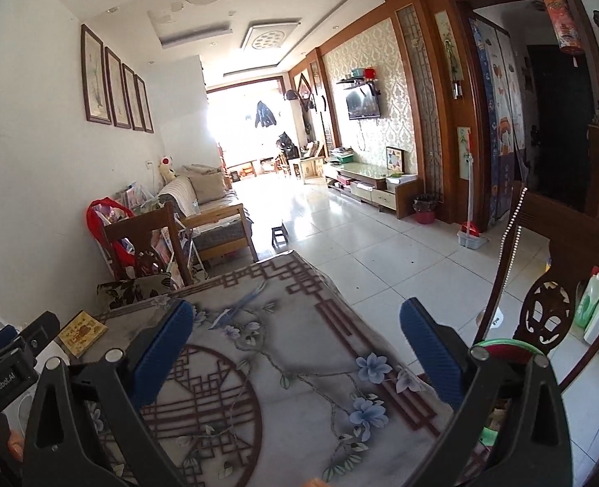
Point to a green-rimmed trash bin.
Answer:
[506, 343]

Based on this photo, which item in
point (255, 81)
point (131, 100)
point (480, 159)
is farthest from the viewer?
point (255, 81)

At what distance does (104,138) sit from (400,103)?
9.337 feet

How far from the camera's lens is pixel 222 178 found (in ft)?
11.501

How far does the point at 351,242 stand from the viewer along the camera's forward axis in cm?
239.2

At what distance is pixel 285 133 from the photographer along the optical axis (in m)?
5.021

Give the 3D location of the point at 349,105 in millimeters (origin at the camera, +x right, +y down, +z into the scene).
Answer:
(718, -1953, 3197)

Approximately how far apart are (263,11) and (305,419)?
3218 mm

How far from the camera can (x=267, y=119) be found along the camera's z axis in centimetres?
490.8

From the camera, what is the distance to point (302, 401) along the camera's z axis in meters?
0.351

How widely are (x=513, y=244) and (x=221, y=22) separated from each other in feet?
10.289

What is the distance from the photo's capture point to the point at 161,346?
0.263ft

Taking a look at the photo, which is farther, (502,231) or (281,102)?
(281,102)

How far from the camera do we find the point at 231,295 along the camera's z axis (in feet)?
2.159

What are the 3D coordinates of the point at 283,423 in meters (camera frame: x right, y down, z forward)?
(-0.024, 0.277, 0.320)

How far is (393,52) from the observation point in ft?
6.761

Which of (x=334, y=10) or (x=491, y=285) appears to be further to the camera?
(x=334, y=10)

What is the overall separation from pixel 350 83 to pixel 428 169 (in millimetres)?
1662
